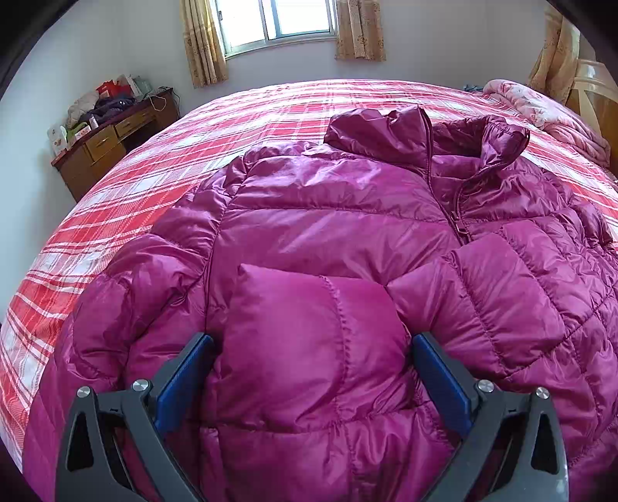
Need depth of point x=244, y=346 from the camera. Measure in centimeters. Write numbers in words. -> Eight centimetres.
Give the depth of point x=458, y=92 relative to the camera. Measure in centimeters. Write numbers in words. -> Sixty-seven centimetres.
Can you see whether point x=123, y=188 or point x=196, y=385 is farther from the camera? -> Point x=123, y=188.
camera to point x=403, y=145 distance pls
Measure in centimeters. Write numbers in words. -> Sixteen centimetres.
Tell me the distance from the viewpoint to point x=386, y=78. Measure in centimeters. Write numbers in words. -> One hundred thirty-six centimetres.
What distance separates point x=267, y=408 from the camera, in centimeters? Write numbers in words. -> Six centimetres.
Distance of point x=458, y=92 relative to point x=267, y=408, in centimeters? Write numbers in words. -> One hundred nineteen centimetres.
